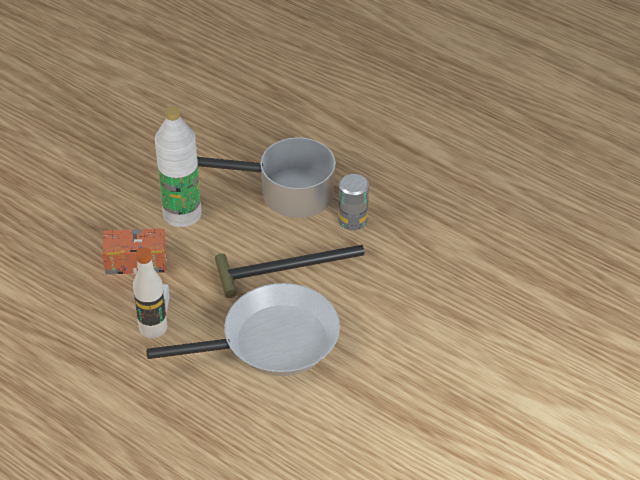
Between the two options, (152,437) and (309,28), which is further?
(309,28)

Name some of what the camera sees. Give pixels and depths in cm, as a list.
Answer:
- can [353, 202]: 306.4 cm
- pot [290, 176]: 324.9 cm

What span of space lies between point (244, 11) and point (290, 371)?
1.252 meters

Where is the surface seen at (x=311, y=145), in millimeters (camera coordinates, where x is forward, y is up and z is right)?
(3213, 219, -20)

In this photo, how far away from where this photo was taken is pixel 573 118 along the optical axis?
3.401 m

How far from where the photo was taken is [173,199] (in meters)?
3.078

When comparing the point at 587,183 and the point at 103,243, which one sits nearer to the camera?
the point at 103,243

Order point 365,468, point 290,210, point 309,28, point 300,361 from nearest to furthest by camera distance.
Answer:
point 365,468 → point 300,361 → point 290,210 → point 309,28

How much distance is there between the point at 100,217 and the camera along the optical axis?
3159mm

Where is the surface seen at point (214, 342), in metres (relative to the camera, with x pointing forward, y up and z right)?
(2.846, -0.210, -0.216)

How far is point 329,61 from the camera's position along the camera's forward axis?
3547 millimetres

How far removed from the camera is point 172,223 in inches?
123.53

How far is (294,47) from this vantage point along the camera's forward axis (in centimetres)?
358.5

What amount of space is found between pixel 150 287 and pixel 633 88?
4.584 feet

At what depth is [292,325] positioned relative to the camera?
2.937 m

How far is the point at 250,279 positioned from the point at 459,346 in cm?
48.2

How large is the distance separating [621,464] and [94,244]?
123.8cm

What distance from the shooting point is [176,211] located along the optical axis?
3104 millimetres
